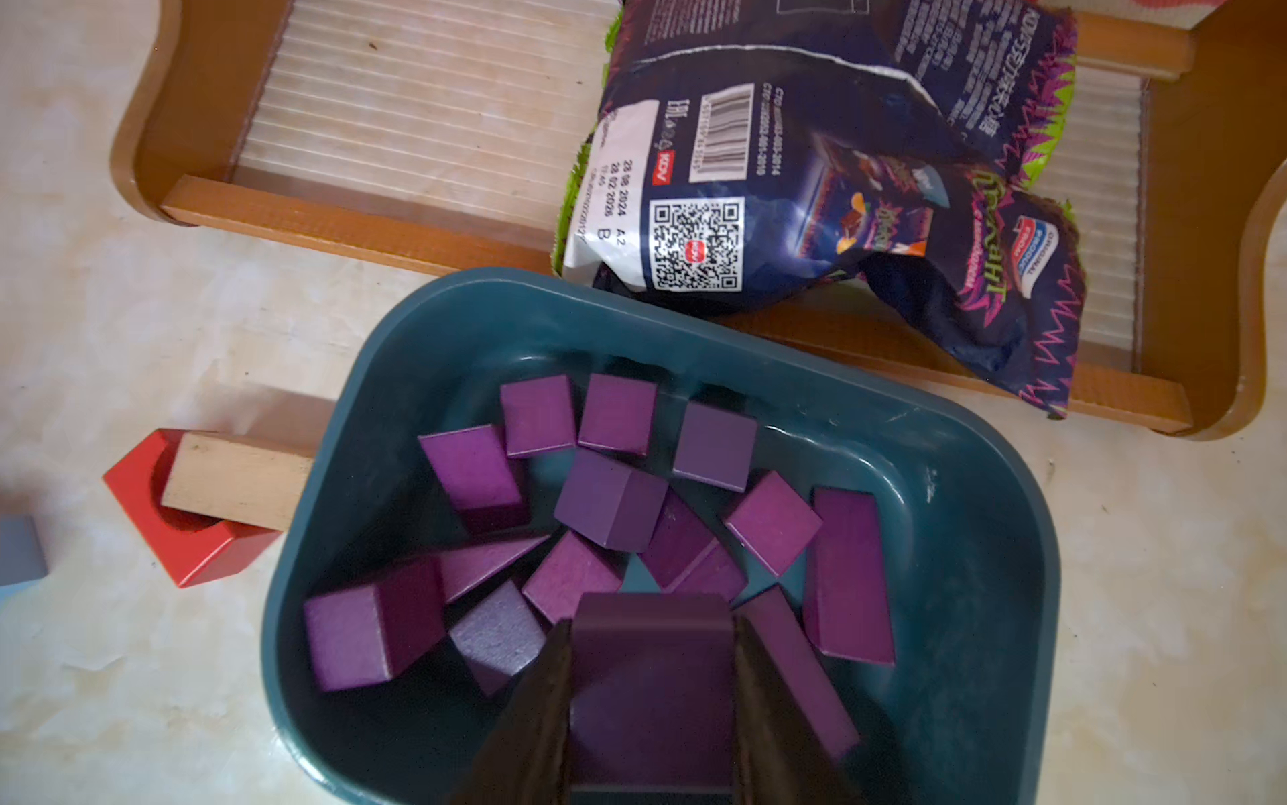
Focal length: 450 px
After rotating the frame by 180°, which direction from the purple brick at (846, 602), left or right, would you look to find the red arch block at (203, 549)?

Right.

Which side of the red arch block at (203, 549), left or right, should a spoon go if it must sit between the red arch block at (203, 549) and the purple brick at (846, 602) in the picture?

Right.

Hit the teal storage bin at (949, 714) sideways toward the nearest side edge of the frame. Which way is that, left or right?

Right.

